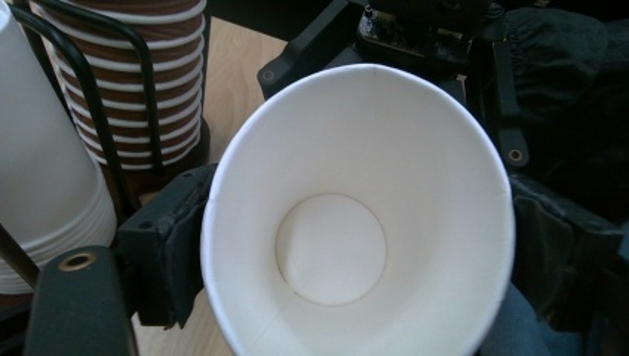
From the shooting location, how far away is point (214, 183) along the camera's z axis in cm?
7.5

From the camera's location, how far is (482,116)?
0.425 ft

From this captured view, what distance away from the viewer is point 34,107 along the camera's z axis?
12.5cm

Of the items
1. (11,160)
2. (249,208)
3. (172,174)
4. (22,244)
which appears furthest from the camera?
(172,174)

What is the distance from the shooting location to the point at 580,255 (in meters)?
0.063

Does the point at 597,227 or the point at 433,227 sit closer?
the point at 597,227

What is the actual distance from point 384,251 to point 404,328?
3.6cm

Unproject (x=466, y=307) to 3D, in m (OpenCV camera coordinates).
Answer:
(0.036, 0.030, 0.075)

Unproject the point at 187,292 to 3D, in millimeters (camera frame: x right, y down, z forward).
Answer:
(-29, 26, 74)

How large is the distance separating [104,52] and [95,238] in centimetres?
10.2

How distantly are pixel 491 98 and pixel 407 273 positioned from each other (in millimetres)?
79

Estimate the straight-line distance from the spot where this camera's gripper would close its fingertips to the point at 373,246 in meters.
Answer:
0.023

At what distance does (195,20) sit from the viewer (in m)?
0.189

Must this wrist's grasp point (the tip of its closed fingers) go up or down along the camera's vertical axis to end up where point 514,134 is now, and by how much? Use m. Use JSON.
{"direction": "up", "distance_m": 0.024}

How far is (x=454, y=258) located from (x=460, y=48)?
90mm

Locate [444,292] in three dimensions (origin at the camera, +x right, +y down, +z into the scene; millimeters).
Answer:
(33, 30, 82)

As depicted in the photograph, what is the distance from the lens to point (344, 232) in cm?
12.2

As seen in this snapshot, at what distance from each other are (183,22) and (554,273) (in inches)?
7.89

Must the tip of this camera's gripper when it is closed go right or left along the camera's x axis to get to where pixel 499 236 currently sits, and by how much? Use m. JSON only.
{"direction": "right", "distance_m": 0.034}

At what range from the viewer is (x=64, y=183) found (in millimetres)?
149

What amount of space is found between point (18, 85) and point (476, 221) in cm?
15.8

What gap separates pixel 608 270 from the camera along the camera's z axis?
62 millimetres

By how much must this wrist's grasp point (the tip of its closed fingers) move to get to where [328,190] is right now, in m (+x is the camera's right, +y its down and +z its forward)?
(-0.004, -0.003, 0.007)

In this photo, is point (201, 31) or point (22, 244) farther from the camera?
point (201, 31)

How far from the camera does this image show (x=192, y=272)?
0.075 m

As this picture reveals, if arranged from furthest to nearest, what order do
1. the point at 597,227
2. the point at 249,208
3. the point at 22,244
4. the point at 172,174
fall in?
1. the point at 172,174
2. the point at 22,244
3. the point at 249,208
4. the point at 597,227

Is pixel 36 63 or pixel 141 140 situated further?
pixel 141 140
